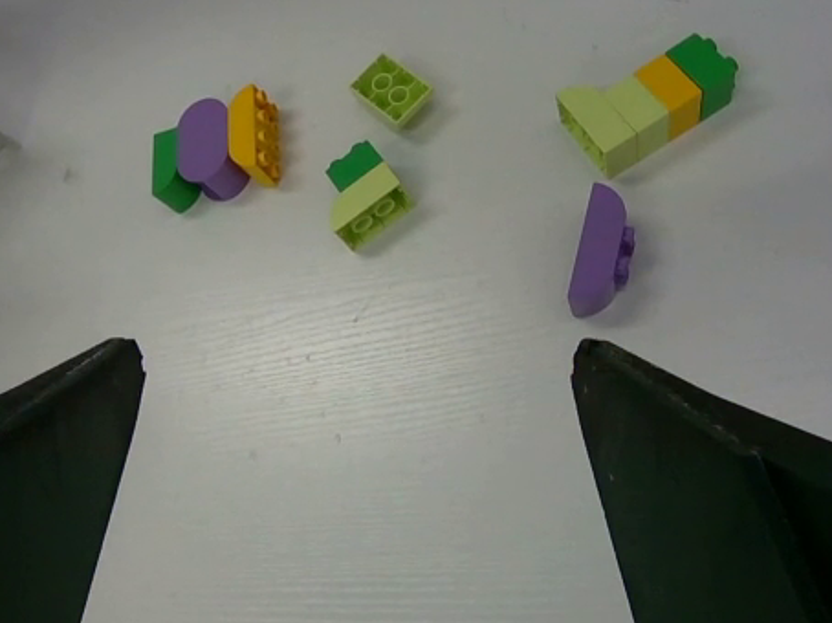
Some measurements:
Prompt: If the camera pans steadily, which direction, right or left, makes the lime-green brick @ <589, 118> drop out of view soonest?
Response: left

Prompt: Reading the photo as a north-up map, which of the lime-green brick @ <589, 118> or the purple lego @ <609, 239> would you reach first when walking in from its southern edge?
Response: the purple lego

